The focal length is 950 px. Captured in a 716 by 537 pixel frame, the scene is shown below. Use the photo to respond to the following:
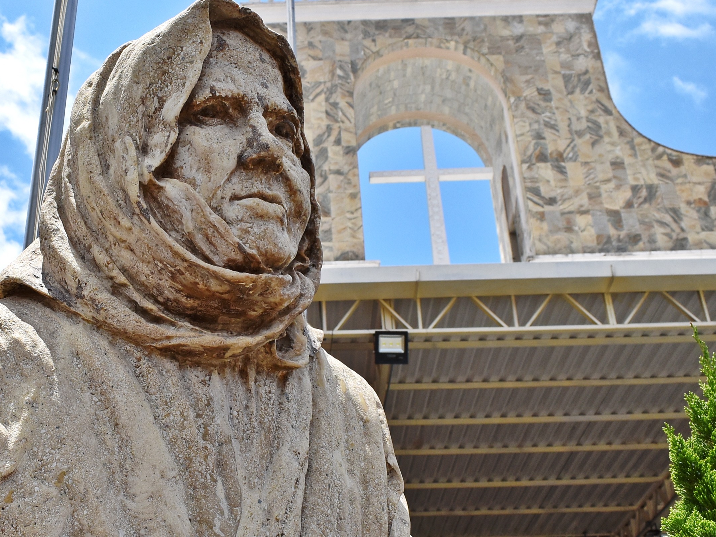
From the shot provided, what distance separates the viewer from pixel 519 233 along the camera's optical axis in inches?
667

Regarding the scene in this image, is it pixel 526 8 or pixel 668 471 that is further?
pixel 526 8

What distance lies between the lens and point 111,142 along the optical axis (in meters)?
1.94

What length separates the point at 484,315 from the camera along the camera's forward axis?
1065 centimetres

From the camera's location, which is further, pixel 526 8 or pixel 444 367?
pixel 526 8

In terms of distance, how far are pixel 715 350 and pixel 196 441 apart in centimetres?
1069

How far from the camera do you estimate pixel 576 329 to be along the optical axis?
9.74 metres

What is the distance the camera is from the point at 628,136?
17.0 m

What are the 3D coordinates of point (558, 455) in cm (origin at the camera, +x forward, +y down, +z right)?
(1372, 272, 293)

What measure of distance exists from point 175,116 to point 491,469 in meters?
12.7

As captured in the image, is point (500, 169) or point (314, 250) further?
point (500, 169)

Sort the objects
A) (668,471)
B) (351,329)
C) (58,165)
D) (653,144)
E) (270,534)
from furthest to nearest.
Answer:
(653,144)
(668,471)
(351,329)
(58,165)
(270,534)

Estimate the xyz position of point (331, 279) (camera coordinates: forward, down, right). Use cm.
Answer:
(964, 11, -27)

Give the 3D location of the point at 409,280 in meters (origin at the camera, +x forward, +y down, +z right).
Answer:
(9.72, 0.12, 0.52)

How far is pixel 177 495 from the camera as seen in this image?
172 cm

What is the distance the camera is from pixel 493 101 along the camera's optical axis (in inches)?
708

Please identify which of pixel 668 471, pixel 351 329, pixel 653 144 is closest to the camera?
pixel 351 329

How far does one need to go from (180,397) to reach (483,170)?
16.7 m

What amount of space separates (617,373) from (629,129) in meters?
6.69

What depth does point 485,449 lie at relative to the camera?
13.1 metres

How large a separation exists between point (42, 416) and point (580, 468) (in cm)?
1336

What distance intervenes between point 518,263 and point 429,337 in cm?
144

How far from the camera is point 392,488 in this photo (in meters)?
2.12
